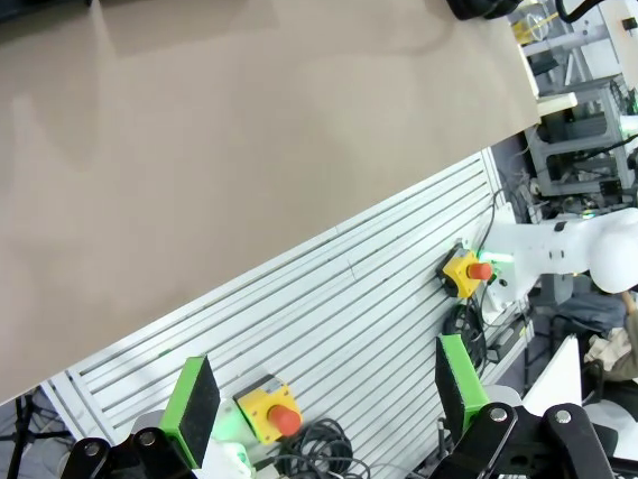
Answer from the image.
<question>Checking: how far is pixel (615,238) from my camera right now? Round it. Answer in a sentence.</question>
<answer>Pixel (615,238) appears at a camera distance of 0.62 meters.</answer>
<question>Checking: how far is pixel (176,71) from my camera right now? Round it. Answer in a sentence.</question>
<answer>Pixel (176,71) appears at a camera distance of 0.41 meters.</answer>
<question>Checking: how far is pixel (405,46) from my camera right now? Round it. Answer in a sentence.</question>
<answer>Pixel (405,46) appears at a camera distance of 0.61 meters.</answer>
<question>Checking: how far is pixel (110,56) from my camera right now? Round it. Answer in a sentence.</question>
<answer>Pixel (110,56) appears at a camera distance of 0.37 meters.</answer>
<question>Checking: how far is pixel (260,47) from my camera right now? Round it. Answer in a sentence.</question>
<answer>Pixel (260,47) appears at a camera distance of 0.47 meters.</answer>
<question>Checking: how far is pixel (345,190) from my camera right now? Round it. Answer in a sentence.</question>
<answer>Pixel (345,190) appears at a camera distance of 0.54 meters.</answer>
